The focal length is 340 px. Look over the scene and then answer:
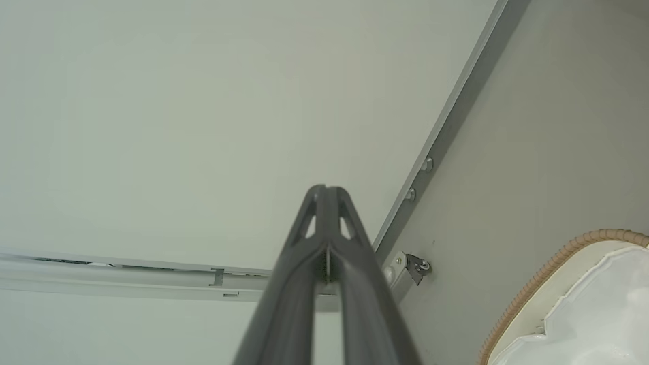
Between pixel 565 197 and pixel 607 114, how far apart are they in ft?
0.406

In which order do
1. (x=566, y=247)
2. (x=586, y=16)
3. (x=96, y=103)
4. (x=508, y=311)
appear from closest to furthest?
(x=566, y=247) < (x=508, y=311) < (x=586, y=16) < (x=96, y=103)

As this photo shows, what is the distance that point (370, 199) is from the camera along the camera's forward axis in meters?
0.800

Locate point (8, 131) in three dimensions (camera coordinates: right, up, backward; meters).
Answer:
(-0.563, 0.090, -0.560)

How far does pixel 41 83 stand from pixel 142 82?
0.162 m

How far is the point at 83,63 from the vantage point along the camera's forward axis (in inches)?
20.53

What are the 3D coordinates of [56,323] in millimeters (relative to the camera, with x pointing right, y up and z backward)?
(-513, -272, -624)

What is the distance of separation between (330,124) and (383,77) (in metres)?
0.133

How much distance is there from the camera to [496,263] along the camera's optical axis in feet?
1.959

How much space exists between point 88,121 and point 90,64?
0.108 meters

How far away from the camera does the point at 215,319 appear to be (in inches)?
28.65

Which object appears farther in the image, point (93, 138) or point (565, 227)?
point (93, 138)

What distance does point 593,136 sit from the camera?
45.9 cm

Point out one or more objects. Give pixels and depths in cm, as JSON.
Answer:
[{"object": "basket", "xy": [560, 264], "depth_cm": 34.9}]

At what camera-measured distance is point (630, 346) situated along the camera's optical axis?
355mm

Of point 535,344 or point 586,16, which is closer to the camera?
point 535,344

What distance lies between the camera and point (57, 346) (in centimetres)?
59.7

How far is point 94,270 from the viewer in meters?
0.740
